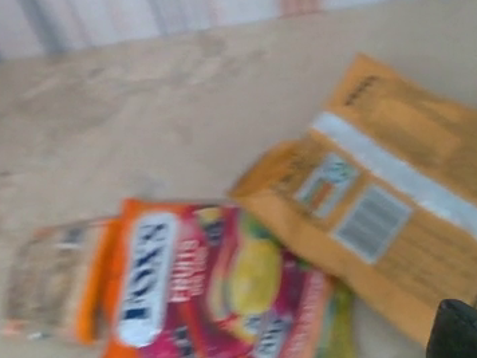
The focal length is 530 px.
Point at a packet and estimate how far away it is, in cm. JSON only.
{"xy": [421, 199], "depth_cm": 31.9}
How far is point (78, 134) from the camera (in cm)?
49.9
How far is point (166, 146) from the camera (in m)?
0.459
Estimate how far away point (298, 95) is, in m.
0.453
